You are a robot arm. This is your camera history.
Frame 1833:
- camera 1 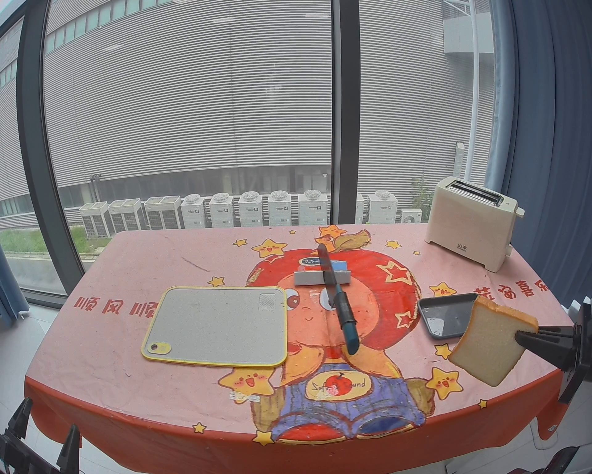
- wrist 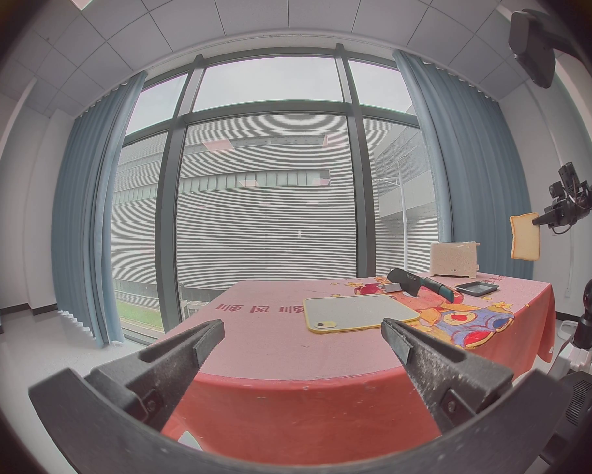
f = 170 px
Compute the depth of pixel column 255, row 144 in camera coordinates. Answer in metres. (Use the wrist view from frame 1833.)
1.23m

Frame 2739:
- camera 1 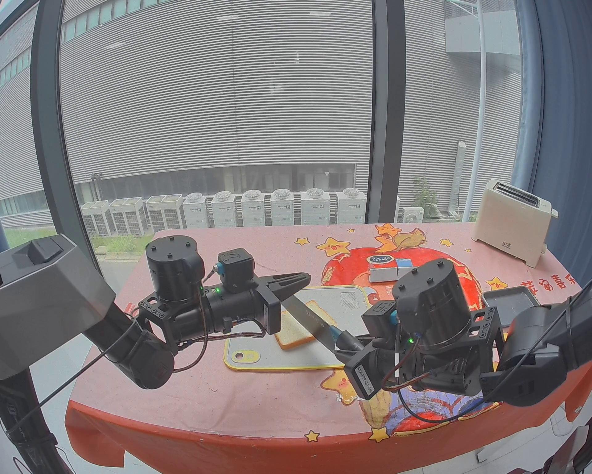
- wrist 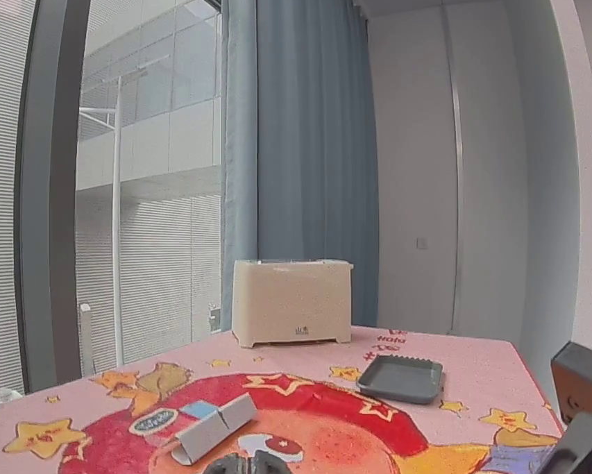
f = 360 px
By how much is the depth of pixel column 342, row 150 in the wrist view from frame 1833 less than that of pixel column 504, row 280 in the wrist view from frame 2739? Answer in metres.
1.49m

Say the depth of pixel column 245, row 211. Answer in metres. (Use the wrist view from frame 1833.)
1.22m

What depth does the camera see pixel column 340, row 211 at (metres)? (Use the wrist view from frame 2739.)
2.18m

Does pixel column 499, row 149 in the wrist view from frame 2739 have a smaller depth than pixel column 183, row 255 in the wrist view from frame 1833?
no

